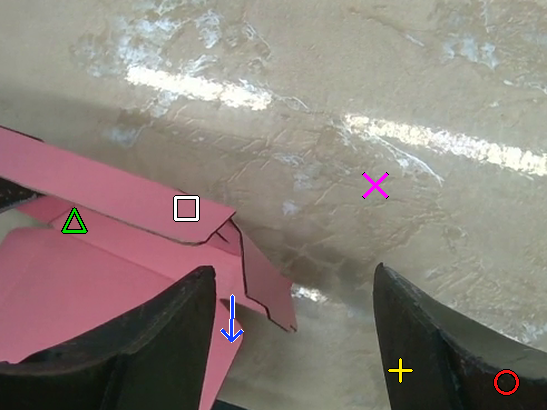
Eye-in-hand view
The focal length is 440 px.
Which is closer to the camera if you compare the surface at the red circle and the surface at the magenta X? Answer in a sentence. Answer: That's the surface at the red circle.
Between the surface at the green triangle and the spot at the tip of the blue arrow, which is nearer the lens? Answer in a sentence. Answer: The closer one is the spot at the tip of the blue arrow.
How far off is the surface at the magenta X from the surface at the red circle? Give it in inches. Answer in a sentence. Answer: That's roughly 7.6 in.
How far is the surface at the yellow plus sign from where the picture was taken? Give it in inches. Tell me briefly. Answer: Maybe 4.0 in.
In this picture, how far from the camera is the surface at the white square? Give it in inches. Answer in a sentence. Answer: I'd say 5.5 in.
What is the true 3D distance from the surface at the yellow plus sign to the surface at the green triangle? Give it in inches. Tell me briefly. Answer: ~8.3 in
